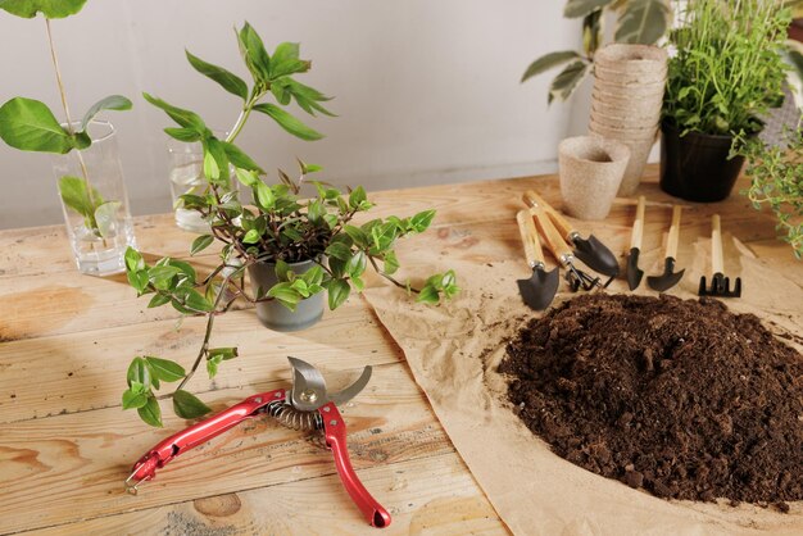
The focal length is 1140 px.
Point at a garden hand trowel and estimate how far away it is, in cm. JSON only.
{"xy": [535, 259], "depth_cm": 152.9}
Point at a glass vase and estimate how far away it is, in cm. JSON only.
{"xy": [95, 203], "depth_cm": 146.0}
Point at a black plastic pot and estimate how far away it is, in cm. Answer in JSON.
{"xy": [697, 166], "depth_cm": 170.7}
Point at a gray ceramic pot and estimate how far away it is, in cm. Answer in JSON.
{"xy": [277, 309], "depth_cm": 139.0}
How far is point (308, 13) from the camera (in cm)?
215.2
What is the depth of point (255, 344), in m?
1.383
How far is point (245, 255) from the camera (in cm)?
134.1
